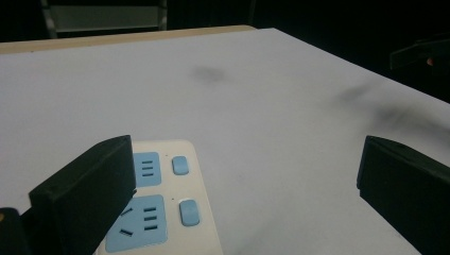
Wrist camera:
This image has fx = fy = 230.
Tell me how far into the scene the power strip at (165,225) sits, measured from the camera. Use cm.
14.8 centimetres
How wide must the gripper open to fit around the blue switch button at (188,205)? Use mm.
11 millimetres
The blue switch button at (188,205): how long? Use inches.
0.7 inches
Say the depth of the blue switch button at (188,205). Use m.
0.161 metres
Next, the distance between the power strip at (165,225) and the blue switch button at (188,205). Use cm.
2.0 centimetres
